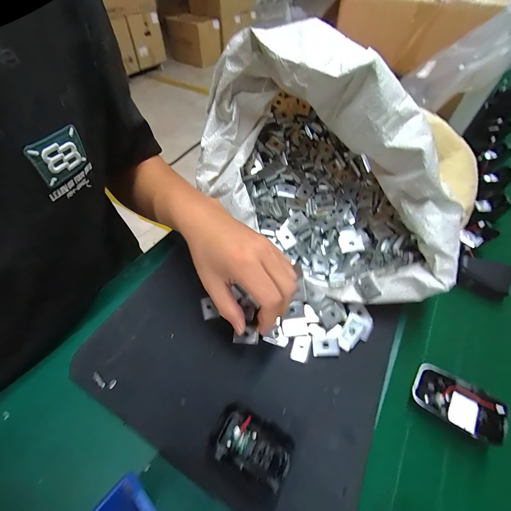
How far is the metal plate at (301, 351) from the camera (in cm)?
28.0
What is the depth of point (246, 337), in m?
0.286
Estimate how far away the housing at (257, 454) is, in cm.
22.4
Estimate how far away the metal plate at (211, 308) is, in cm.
31.0
